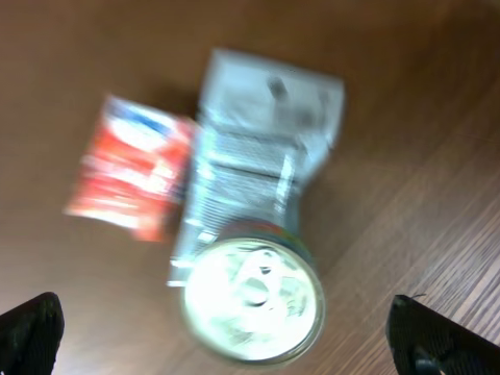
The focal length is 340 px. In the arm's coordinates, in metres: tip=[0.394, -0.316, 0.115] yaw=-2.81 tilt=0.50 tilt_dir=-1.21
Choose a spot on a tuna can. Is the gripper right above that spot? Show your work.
Tuna can: at (252, 292)
Spot straight below the gripper: (227, 263)
Offset right in the picture ≈ 0.013 m
Offset up in the picture ≈ -0.015 m
Picture right, in the arm's axes = (cos(yaw), sin(yaw)) = (cos(-2.81), sin(-2.81)) = (-0.946, -0.326)
Picture up, in the arm's axes = (-sin(yaw), cos(yaw)) = (0.326, -0.946)
Move = offset right * picture right + offset up * picture up = 0.013 * (-0.946, -0.326) + (-0.015) * (0.326, -0.946) = (-0.017, 0.010) m
New position = tip + move = (0.394, -0.316) + (-0.017, 0.010) = (0.377, -0.306) m
Length of the move = sqrt((-0.017)^2 + 0.010^2) = 0.01972 m
Lined up (within 0.02 m)? 0.01972 < 0.02, so yes
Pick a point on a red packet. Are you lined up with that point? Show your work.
Red packet: at (136, 157)
Spot straight below the gripper: (227, 263)
Offset right in the picture ≈ -0.052 m
Offset up in the picture ≈ 0.057 m
Picture right, in the arm's axes = (cos(yaw), sin(yaw)) = (cos(-2.81), sin(-2.81)) = (-0.946, -0.326)
Picture up, in the arm's axes = (-sin(yaw), cos(yaw)) = (0.326, -0.946)
Move = offset right * picture right + offset up * picture up = -0.052 * (-0.946, -0.326) + 0.057 * (0.326, -0.946) = (0.068, -0.037) m
New position = tip + move = (0.394, -0.316) + (0.068, -0.037) = (0.462, -0.353) m
Length of the move = sqrt(0.068^2 + (-0.037)^2) = 0.077 m
Lined up (within 0.02 m)? 0.077 >= 0.02, so no
